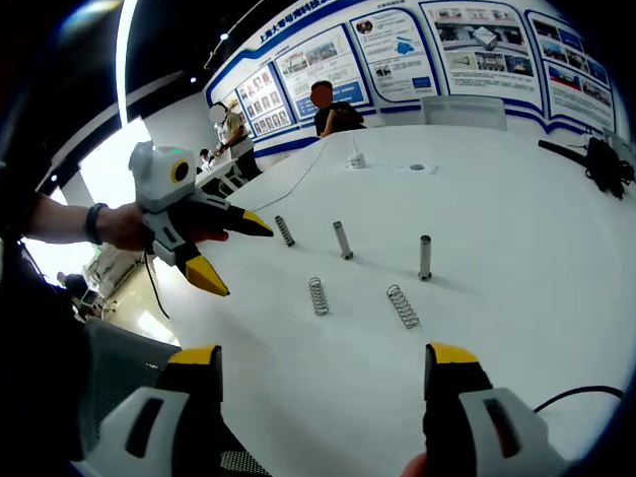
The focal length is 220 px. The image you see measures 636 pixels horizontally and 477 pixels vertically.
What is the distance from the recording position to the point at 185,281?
1.353 ft

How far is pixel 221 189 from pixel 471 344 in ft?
8.162

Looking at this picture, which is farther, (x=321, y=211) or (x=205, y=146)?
(x=205, y=146)

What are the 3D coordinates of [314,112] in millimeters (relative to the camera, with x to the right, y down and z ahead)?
(-51, -1661, 2458)

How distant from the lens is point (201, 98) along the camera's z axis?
3.629 metres

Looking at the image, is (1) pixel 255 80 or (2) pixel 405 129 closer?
(2) pixel 405 129

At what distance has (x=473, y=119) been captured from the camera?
0.654m

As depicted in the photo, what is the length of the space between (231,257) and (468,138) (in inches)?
32.64

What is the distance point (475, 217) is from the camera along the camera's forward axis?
269 mm

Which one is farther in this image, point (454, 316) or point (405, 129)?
point (405, 129)

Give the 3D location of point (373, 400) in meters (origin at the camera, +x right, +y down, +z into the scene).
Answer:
(0.047, 0.139, 0.141)

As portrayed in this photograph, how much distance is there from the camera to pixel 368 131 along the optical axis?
981mm

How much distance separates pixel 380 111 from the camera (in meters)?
1.939

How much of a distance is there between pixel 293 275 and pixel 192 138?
4.937 meters

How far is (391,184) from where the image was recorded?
43.5cm

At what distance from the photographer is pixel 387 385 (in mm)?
148

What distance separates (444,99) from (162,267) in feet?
4.248

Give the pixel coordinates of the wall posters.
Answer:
(402, 56)
